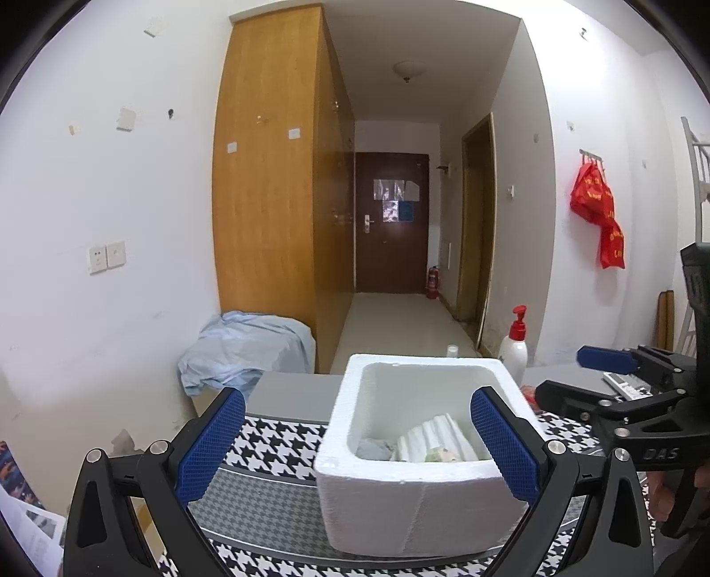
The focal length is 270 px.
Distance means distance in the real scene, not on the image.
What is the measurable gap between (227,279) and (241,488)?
1.35m

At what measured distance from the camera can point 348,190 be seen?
285.2 centimetres

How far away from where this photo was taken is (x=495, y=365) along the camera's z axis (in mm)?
280

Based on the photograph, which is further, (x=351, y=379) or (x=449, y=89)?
(x=449, y=89)

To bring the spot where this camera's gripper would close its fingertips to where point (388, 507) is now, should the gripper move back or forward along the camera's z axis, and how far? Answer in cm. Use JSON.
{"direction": "forward", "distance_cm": 2.6}

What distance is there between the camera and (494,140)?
1651mm

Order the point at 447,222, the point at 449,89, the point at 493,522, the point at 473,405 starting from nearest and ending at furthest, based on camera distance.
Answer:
1. the point at 473,405
2. the point at 493,522
3. the point at 449,89
4. the point at 447,222

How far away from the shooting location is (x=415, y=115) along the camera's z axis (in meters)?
2.93

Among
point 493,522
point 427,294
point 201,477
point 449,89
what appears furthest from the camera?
point 427,294

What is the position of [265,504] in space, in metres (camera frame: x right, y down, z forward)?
(-0.113, 0.242, 0.259)

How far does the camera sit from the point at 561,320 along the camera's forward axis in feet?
4.10

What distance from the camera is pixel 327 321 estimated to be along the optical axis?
1.83 metres

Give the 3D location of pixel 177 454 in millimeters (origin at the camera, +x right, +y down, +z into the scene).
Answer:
(-56, 46, 63)

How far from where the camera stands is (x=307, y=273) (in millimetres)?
1390

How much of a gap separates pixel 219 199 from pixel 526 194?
5.974 feet

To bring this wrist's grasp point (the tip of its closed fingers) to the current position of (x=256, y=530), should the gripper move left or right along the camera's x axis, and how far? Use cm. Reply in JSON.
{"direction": "left", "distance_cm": 11.5}

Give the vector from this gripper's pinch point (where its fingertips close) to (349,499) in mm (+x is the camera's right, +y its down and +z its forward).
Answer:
(-6, 100, 28)

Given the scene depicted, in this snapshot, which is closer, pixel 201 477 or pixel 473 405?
pixel 201 477

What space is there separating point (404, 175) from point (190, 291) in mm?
3245

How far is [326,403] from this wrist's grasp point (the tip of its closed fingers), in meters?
0.37

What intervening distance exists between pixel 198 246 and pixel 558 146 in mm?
1974

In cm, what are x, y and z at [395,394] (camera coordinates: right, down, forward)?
(4.4, 10.0, 30.6)

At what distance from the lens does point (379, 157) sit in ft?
11.13

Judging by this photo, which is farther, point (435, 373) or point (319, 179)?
point (319, 179)

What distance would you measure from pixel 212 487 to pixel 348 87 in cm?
324.2

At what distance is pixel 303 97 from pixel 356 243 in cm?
271.4

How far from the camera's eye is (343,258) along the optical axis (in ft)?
8.73
